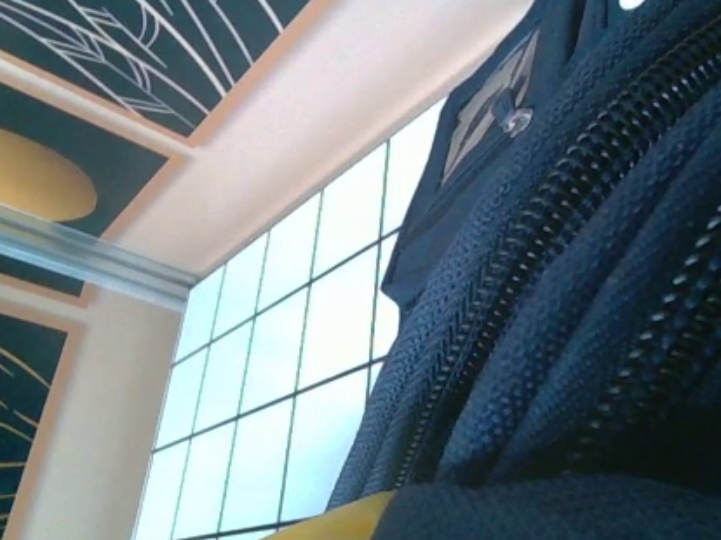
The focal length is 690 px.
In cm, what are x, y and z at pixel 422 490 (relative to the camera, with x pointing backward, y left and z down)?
(-6.7, -0.6, 2.2)

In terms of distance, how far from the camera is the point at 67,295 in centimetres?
83.8

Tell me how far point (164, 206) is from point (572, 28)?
1.837 feet

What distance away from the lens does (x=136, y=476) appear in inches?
31.35

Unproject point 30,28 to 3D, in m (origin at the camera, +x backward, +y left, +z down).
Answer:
(-0.562, 0.255, -0.188)

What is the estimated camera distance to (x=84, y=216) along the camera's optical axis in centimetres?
80.4

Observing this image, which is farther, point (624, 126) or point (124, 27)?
point (124, 27)

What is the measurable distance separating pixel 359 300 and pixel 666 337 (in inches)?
18.15

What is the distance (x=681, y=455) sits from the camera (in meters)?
0.065

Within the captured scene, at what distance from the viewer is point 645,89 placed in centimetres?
7.8

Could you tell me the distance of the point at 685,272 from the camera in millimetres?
64

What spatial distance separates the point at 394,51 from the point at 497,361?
49.7 cm

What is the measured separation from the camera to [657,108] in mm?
77

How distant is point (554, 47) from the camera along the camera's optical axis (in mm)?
295

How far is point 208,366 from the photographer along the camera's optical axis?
733 mm

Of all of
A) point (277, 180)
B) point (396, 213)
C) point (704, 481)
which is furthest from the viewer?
point (277, 180)

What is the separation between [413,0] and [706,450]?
47.6 cm

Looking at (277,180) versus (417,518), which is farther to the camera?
(277,180)

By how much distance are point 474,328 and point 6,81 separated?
25.57 inches

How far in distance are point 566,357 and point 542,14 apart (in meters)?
0.295

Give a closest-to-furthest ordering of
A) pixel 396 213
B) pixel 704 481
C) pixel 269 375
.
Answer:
pixel 704 481 → pixel 396 213 → pixel 269 375

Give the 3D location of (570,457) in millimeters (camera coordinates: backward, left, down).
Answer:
(-66, -21, 18)

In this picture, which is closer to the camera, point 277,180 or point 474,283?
point 474,283
